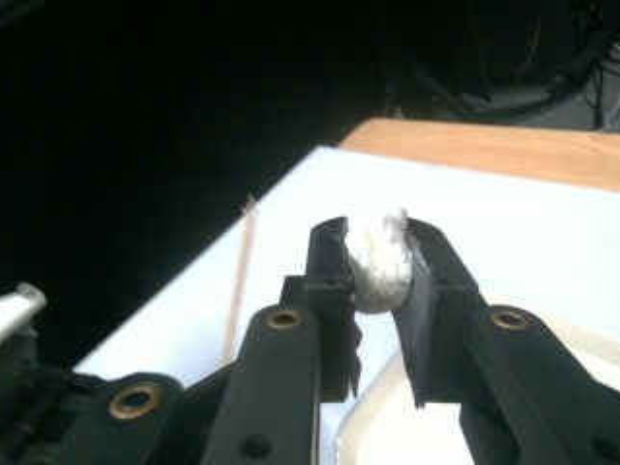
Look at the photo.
the spot at (570, 86) distance to camera	1352 millimetres
camera range to the spot at (504, 316)	71 millimetres
the spot at (394, 90) z-depth	1415 millimetres
camera proximity the spot at (467, 78) vs the spot at (595, 328)	the spot at (595, 328)
the spot at (258, 159) observed depth	1151 millimetres
